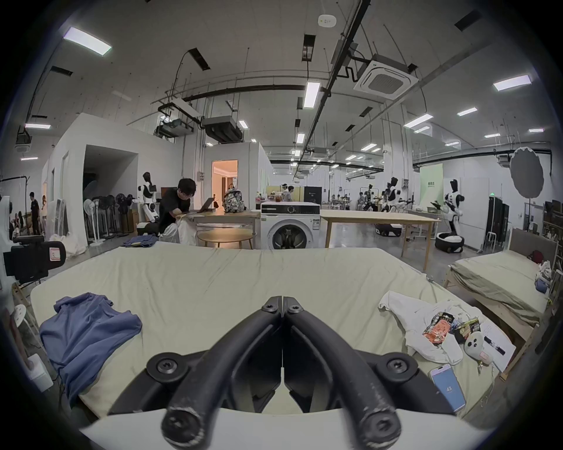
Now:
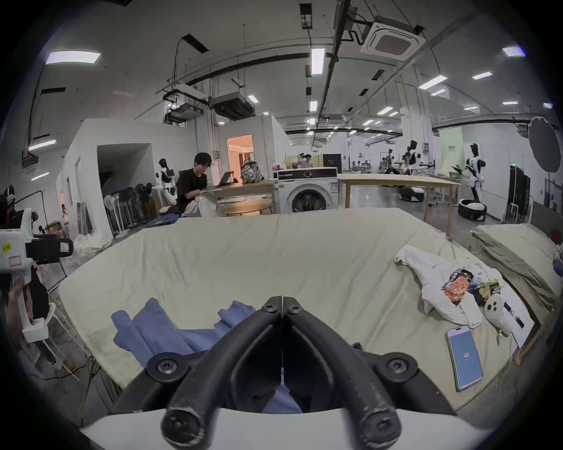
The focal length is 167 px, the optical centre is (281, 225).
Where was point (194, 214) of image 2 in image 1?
[172, 238]
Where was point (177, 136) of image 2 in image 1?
[165, 151]
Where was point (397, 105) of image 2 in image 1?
[380, 142]
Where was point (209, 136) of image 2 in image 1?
[196, 156]
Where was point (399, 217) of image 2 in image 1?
[380, 258]
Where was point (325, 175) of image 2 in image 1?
[308, 212]
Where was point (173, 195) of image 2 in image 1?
[153, 212]
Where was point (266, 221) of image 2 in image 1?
[248, 256]
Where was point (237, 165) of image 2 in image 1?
[219, 189]
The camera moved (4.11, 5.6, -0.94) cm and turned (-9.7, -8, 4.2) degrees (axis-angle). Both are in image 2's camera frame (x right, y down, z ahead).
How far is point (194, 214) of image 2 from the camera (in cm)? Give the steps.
In image 1: (172, 238)
Lens distortion: too large to triangulate
Depth by eye ≈ 188.4 cm
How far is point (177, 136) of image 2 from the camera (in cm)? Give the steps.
In image 1: (165, 151)
Lens distortion: too large to triangulate
Depth by eye ≈ 482.6 cm
